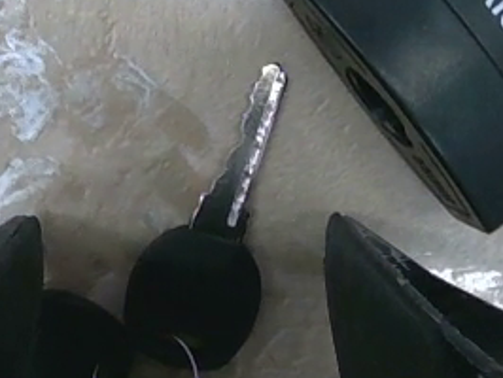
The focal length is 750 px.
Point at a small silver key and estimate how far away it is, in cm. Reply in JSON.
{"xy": [222, 214], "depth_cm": 15.1}
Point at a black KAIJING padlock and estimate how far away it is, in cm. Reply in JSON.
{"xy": [496, 19], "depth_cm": 12.0}
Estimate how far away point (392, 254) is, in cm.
11.9
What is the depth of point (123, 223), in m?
0.154
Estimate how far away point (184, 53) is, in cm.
15.0
